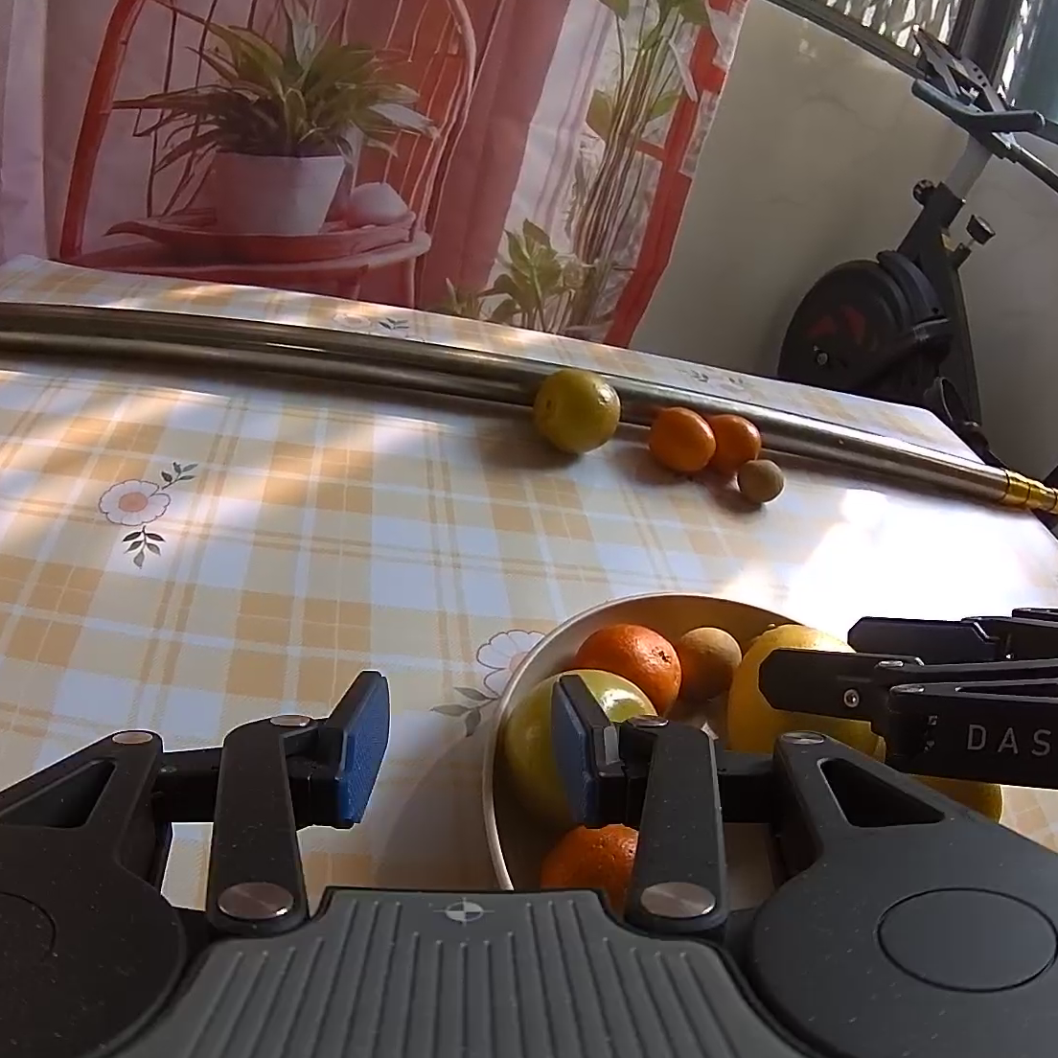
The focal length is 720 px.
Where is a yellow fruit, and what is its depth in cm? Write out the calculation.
Pixel: (577, 409)
Edges: (545, 379), (606, 440)
Apparent size = sqrt((606 - 545)**2 + (440 - 379)**2) = 86 px
Actual size ~ 4.7 cm
Depth = focal length * actual size / apparent size = 720 * 4.7 / 86 = 39.3 cm
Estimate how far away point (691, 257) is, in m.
1.454
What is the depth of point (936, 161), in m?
1.274
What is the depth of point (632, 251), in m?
1.029
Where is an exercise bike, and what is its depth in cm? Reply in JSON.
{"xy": [881, 328], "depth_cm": 118.3}
